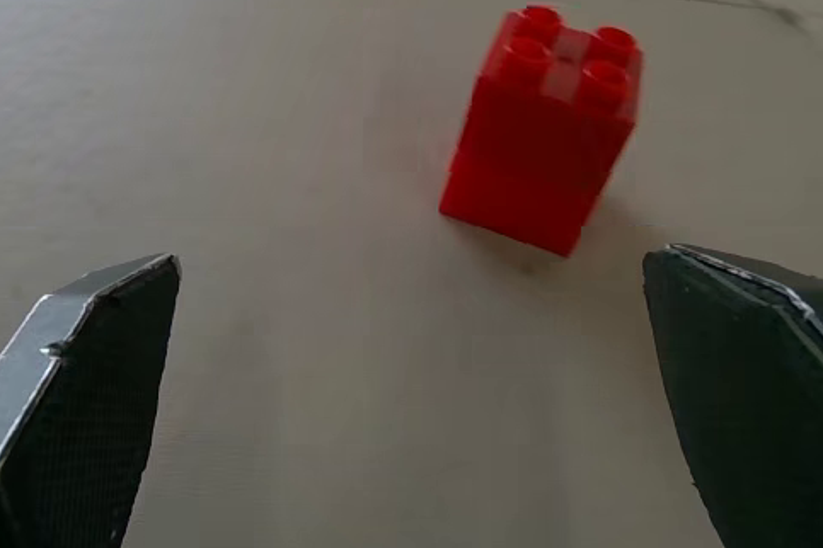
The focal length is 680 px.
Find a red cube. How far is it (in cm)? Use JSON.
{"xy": [546, 125], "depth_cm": 14.3}
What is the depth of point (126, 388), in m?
0.081
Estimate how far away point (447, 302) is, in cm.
14.6
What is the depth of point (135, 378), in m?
0.083
